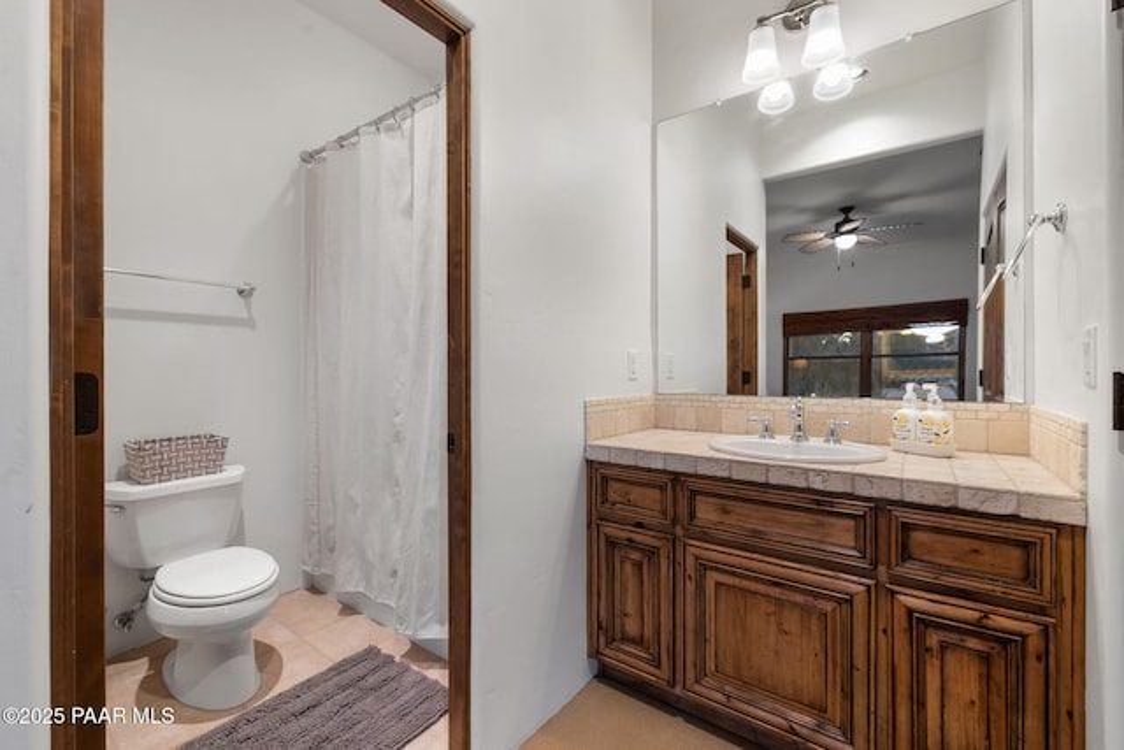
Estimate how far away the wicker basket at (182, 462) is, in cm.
182.9
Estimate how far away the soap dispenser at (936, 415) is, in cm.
141.3
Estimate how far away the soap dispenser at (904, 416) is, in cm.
148.8
